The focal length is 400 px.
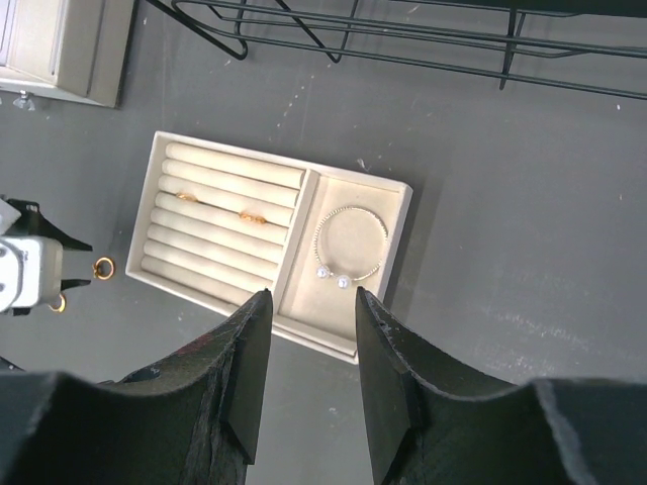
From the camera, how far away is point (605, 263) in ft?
0.831

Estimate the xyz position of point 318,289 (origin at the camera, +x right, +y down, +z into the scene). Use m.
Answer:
(-0.003, 0.035, 0.318)

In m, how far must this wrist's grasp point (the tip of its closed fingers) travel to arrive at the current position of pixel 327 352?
0.160

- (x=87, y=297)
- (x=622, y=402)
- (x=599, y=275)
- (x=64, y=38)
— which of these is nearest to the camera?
(x=622, y=402)

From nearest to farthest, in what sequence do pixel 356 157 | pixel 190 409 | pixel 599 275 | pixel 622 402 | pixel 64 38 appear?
pixel 622 402 → pixel 190 409 → pixel 599 275 → pixel 356 157 → pixel 64 38

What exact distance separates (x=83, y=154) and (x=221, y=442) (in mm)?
442

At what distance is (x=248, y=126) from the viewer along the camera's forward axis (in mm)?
348

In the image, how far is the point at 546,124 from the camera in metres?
0.266

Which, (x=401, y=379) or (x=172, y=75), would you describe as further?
(x=172, y=75)

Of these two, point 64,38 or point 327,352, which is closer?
point 327,352

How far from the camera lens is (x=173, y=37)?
0.378m

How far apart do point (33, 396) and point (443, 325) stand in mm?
283

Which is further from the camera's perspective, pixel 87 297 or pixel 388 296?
pixel 87 297

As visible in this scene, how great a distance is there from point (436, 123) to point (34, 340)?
480 millimetres

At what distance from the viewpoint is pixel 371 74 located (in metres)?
0.309

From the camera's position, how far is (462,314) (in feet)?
0.931

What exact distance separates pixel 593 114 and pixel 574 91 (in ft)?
0.065

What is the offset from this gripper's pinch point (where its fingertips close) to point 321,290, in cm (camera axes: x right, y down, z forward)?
(0.3, 1.5, 16.8)

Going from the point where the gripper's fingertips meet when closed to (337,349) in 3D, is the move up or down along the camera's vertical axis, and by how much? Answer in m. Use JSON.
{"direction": "down", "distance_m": 0.058}

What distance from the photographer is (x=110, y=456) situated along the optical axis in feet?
0.132

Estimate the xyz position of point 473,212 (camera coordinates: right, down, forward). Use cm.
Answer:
(10.7, -2.4, 28.2)

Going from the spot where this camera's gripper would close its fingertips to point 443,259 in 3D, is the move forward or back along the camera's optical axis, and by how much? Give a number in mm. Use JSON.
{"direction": "forward", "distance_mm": 140}

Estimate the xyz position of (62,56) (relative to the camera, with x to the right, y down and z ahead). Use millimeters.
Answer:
(-224, -163, 336)

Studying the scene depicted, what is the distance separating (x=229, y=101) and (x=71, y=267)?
252mm

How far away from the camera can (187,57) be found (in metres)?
0.372

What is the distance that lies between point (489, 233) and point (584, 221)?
0.193 ft

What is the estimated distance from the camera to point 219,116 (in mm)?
358
